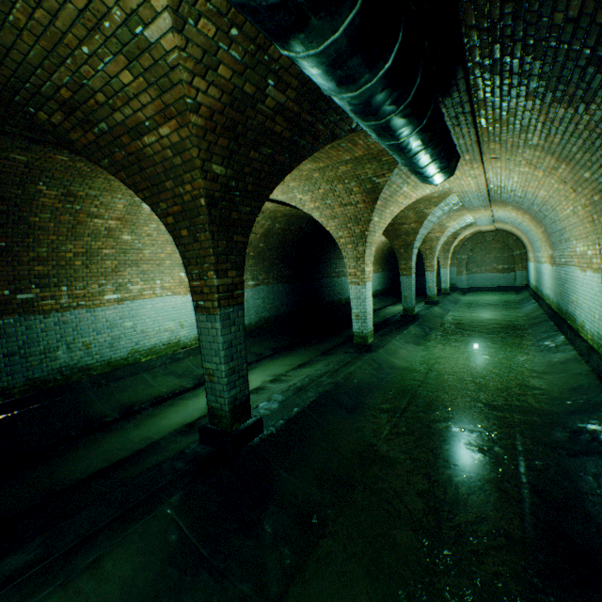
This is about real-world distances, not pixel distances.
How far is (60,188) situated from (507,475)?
27.7 feet

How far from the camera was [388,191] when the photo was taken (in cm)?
682

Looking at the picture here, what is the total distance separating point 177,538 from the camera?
2820mm

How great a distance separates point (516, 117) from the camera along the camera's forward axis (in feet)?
14.1

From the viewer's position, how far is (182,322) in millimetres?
9070

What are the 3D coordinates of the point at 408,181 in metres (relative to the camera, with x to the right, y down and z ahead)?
(2.48, -2.76, 6.93)

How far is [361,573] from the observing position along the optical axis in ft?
8.88

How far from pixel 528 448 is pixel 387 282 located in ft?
72.3

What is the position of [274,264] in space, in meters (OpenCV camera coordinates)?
(-1.12, -1.51, 12.59)

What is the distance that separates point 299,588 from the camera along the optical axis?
103 inches

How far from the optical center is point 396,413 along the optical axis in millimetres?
5344

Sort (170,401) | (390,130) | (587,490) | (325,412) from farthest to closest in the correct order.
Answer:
(170,401) → (325,412) → (587,490) → (390,130)

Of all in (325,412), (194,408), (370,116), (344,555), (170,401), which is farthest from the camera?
(170,401)

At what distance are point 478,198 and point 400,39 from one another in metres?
9.96

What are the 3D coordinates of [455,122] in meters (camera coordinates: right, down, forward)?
(2.27, -2.61, 4.41)

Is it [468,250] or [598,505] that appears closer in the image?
[598,505]

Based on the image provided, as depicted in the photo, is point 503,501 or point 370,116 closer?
point 370,116

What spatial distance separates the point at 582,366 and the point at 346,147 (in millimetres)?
6316

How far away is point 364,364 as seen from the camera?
23.6ft

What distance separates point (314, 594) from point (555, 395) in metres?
5.34

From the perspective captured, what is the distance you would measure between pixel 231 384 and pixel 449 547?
288 centimetres

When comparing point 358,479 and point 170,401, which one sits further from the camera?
point 170,401

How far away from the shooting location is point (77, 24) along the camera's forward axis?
2.26 metres
